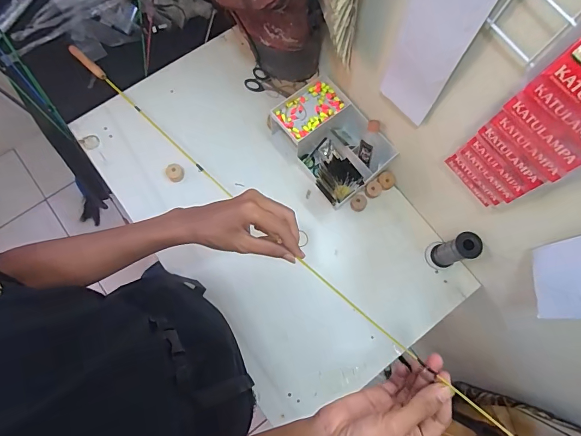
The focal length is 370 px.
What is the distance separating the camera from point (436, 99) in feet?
1.797

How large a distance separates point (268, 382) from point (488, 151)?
549 millimetres

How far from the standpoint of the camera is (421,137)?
0.647 metres

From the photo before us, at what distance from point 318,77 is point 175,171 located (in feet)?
1.158

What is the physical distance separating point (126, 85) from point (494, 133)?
753mm

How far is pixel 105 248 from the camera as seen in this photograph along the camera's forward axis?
1.412 feet

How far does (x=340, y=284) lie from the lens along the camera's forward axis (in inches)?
29.35

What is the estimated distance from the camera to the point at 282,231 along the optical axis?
0.424 metres

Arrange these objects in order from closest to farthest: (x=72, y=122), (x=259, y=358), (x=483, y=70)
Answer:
(x=483, y=70), (x=259, y=358), (x=72, y=122)

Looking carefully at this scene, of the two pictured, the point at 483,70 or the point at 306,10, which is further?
the point at 306,10

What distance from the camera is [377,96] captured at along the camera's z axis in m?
0.695

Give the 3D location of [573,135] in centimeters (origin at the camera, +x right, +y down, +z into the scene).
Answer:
(28.4, -8.2, 36.9)

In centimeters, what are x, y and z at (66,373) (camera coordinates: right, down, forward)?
(-16.4, 11.4, 27.0)

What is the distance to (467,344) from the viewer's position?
1047mm

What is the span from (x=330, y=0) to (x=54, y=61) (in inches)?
26.81

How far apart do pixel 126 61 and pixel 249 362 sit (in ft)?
2.327

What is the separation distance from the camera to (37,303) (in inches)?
12.51

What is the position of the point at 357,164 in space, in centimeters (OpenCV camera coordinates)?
(13.9, -11.0, 76.1)

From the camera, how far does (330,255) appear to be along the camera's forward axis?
756 mm

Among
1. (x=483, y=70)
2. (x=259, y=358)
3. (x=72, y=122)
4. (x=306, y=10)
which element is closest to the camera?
(x=483, y=70)

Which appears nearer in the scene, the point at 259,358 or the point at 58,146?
the point at 259,358

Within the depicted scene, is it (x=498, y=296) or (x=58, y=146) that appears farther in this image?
(x=58, y=146)

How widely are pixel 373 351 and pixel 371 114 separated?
0.456m
